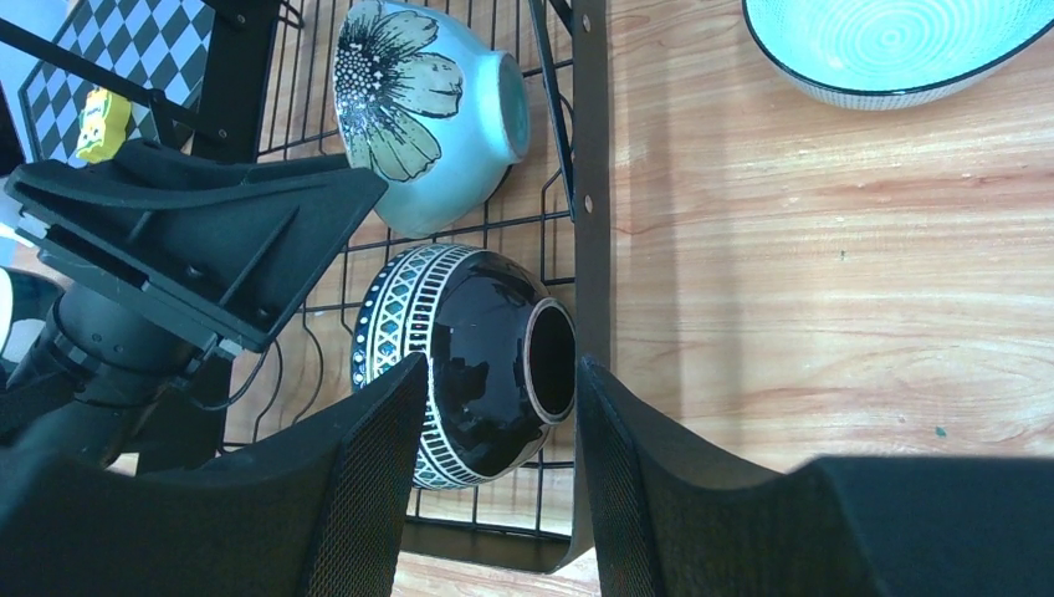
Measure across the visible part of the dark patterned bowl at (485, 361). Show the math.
Actual span ~ 9.9 cm
Edges: (400, 254), (528, 458)
Apparent span = sqrt((528 - 400)**2 + (458 - 254)**2) = 241 px
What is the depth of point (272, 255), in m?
0.205
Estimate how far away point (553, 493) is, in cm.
28.0
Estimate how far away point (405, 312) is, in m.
0.201
